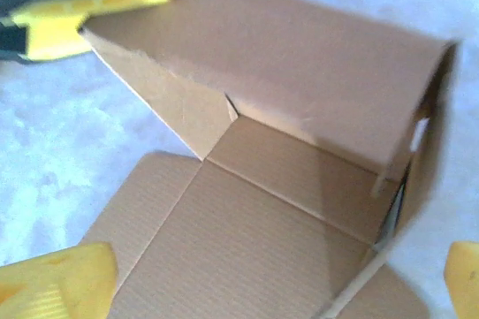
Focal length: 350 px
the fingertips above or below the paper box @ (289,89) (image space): Below
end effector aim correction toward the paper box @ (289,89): Right: 3 mm / up: 32 mm
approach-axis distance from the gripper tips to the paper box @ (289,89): 46 mm
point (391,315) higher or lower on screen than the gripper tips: Lower
